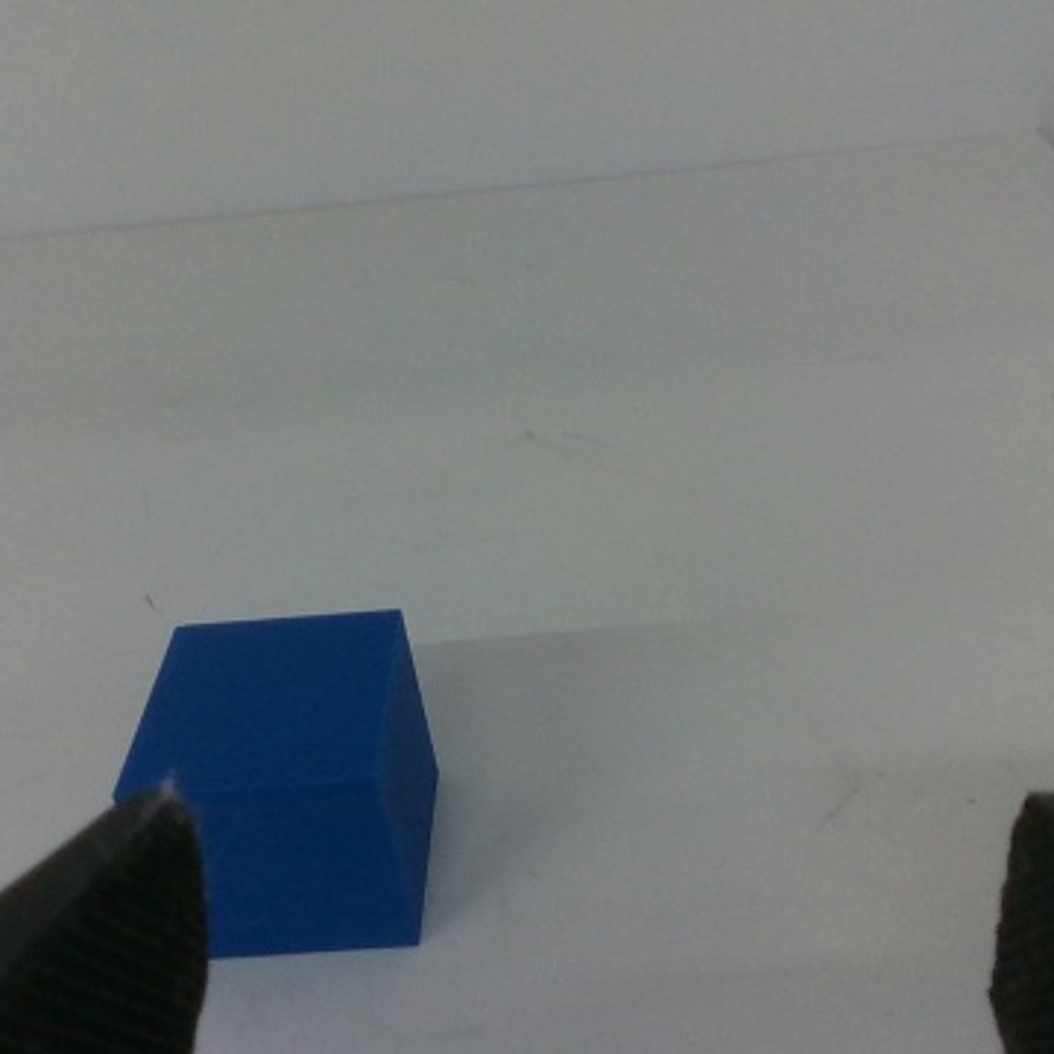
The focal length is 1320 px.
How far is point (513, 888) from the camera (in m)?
0.28
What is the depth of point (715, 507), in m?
0.39
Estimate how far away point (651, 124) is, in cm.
61.5
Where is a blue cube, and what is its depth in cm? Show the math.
Position in the image: (285, 736)
Endpoints: (265, 622), (288, 950)
Apparent span = √((288 - 265)² + (950 - 622)²) = 329 px
True span ≈ 6.8 cm
Distance = focal length · true span / apparent span = 1320 · 6.8 / 329 = 27.3 cm
